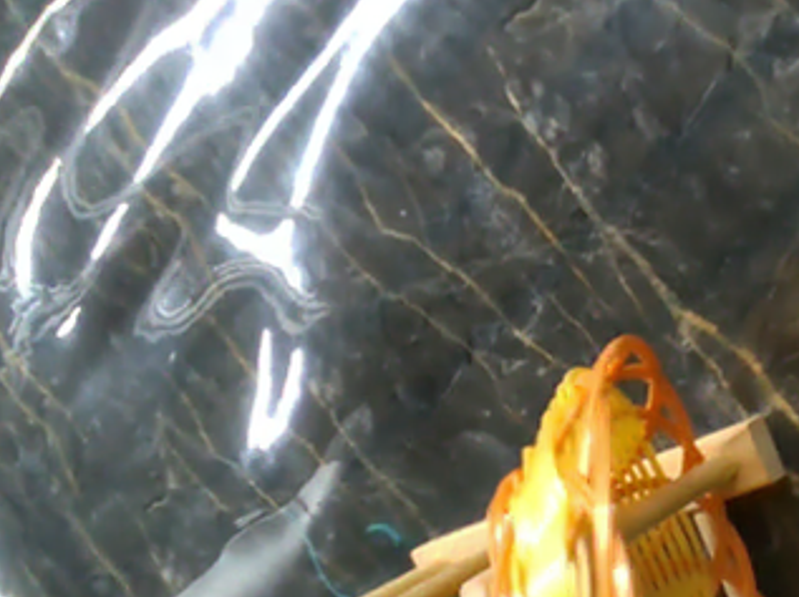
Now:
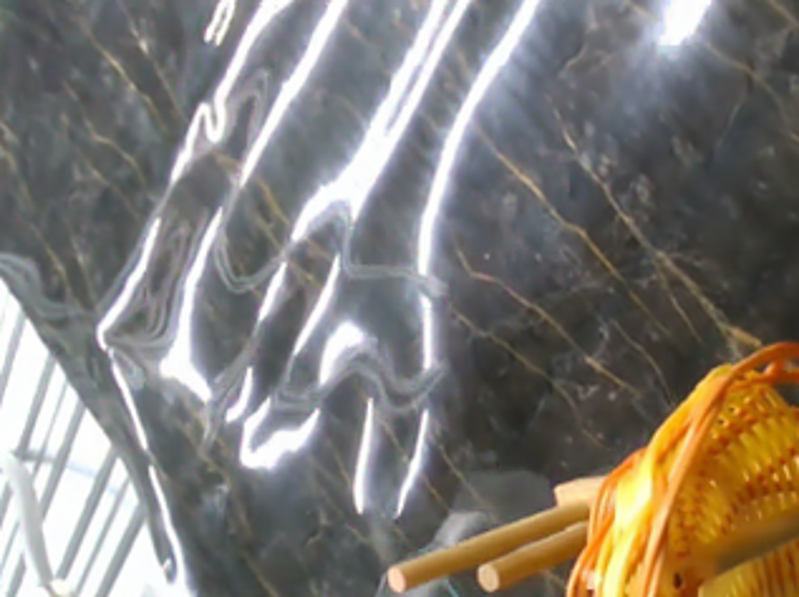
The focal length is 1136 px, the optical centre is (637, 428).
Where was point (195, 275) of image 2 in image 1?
[25, 207]
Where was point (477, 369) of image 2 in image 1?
[383, 333]
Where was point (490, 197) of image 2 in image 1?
[410, 149]
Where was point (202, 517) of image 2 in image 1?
[19, 474]
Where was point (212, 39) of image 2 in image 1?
out of view
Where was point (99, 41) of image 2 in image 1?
out of view
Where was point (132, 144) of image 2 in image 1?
out of view
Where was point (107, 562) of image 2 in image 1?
out of view
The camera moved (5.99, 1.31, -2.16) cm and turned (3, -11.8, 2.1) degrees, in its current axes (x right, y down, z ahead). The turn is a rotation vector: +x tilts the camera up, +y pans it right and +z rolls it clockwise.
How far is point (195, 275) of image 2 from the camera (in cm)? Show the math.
In image 1: (25, 207)
Lens distortion: small
With the camera's turn undone = (25, 207) rotated by (-3, 11.8, -2.1) degrees = (298, 300)
Disparity in x = 298 - 195 = 103 px
Pixels from centre = 298 - 637 = -339 px
Depth = (focal length × move right - pixels from centre × move ahead) / disparity = (1136 × 5.99 - (-339) × (-2.16)) / 103 = (6804.64 - 732.24) / 103 = 6072.4 / 103 = 59.0 cm
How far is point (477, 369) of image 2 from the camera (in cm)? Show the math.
In image 1: (383, 333)
Lens distortion: small
With the camera's turn undone = (383, 333) rotated by (-3, 11.8, -2.1) degrees = (619, 399)
Disparity in x = 619 - 477 = 142 px
Pixels from centre = 619 - 637 = -18 px
Depth = (focal length × move right - pixels from centre × move ahead) / disparity = (1136 × 5.99 - (-18) × (-2.16)) / 142 = (6804.64 - 38.88) / 142 = 6765.76 / 142 = 47.6 cm
